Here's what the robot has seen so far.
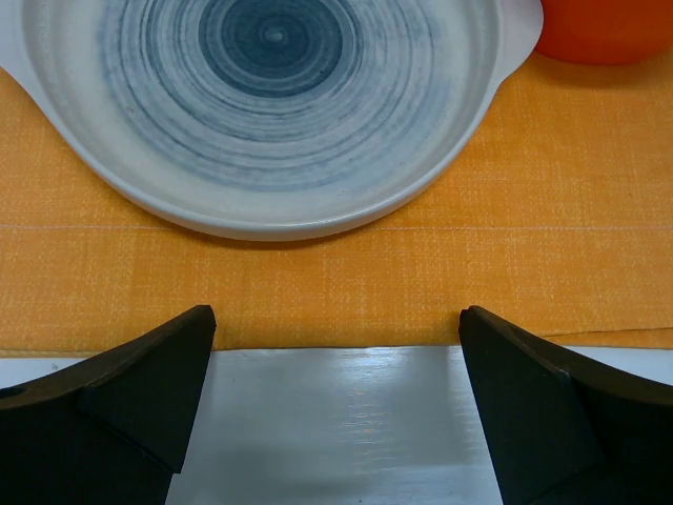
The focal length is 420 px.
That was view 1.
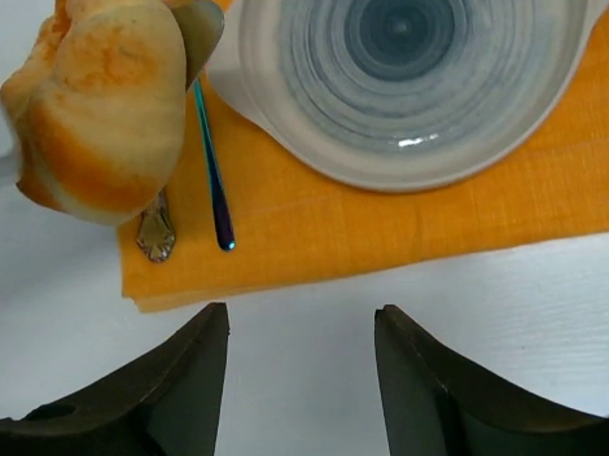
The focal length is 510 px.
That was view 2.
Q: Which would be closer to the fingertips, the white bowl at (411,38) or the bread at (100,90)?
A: the bread
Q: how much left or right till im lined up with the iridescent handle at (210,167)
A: left by 57mm
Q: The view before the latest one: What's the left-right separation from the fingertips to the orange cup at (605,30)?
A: right by 114mm
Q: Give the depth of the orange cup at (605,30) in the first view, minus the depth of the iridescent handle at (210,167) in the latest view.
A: -143mm
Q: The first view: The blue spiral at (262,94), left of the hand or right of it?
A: left
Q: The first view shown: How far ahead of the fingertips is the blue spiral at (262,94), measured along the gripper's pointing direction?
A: about 79mm
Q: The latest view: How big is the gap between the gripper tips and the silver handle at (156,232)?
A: about 202mm
